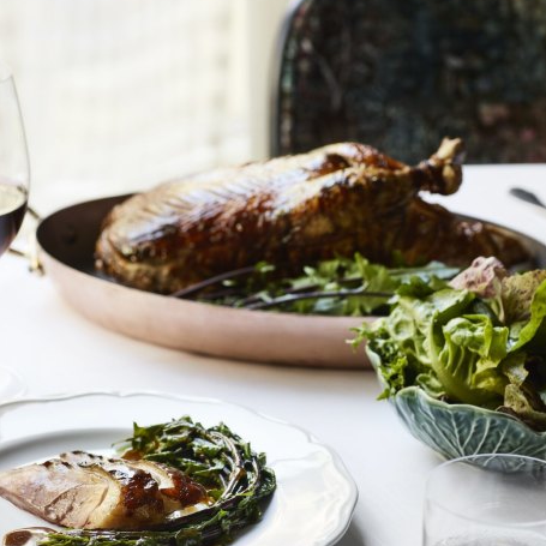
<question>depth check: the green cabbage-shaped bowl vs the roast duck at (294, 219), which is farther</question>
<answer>The roast duck.</answer>
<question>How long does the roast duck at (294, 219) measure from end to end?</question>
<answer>~0.30 m.</answer>
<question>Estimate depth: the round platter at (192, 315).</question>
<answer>~1.30 m.</answer>
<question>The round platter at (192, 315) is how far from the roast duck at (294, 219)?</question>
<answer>~0.16 m.</answer>
